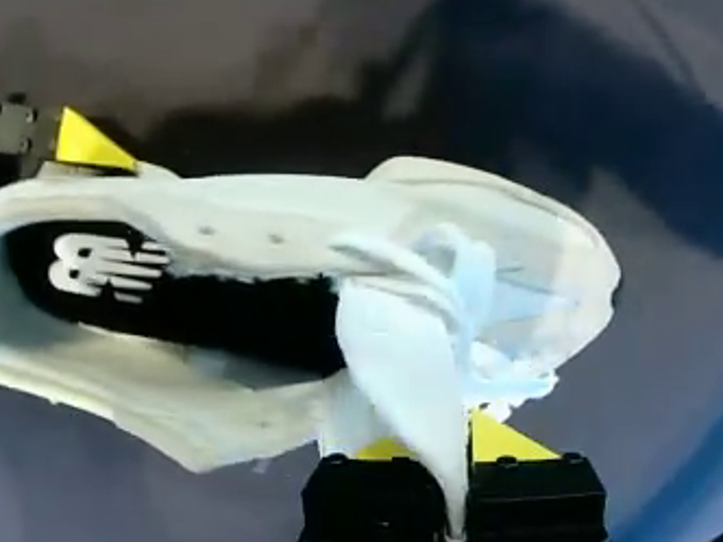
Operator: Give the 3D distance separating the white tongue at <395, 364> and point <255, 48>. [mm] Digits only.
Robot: 159
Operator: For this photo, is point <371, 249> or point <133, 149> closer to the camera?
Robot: point <371, 249>
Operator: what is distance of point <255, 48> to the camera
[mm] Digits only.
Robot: 191
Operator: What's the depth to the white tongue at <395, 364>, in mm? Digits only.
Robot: 110
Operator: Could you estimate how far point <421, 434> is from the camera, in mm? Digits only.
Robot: 98
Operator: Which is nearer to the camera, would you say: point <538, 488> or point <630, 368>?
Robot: point <538, 488>
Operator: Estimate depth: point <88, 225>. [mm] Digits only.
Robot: 152
